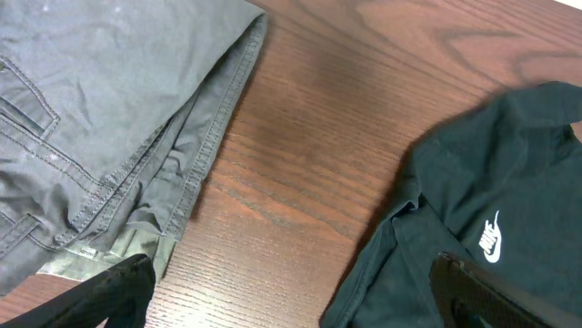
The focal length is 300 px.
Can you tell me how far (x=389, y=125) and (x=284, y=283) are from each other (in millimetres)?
186

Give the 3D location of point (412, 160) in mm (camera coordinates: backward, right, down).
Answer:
(-288, 116, -4)

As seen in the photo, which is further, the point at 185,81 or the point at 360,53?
the point at 360,53

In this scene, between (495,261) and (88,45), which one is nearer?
(88,45)

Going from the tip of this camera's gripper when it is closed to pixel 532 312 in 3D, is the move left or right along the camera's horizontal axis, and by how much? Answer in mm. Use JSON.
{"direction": "right", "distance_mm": 51}

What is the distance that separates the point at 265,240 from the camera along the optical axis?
270 millimetres

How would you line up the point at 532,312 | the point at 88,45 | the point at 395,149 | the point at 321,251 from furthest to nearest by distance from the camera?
the point at 395,149 > the point at 321,251 > the point at 88,45 > the point at 532,312

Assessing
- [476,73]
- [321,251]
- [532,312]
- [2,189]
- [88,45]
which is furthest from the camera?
[476,73]

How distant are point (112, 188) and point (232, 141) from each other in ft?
0.352

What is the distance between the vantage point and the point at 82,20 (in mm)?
225

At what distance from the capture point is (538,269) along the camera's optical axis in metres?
0.293

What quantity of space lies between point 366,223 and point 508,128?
17.3cm

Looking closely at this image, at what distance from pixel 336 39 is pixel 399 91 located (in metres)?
0.086

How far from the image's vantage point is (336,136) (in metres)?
0.295

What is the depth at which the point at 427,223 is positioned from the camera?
0.270 m

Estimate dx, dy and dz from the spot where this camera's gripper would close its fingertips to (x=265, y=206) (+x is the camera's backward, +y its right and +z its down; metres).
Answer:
(-0.180, -0.026, 0.005)

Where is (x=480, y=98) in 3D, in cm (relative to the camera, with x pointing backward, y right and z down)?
(-32.2, 20.5, -7.2)

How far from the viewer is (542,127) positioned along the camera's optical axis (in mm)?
302

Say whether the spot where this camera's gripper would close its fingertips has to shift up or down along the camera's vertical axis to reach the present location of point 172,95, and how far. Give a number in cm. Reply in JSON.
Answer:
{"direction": "up", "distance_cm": 8.5}

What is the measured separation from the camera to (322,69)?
306 millimetres

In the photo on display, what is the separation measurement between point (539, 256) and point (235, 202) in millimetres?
309

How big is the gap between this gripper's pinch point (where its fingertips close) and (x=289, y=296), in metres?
0.188

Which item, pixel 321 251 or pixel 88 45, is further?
pixel 321 251

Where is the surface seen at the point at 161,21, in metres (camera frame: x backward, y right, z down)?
(-0.226, -0.102, -0.110)

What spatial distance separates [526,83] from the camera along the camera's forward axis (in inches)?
13.11

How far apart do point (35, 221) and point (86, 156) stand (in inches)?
2.07

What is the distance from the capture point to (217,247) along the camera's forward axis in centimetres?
26.4
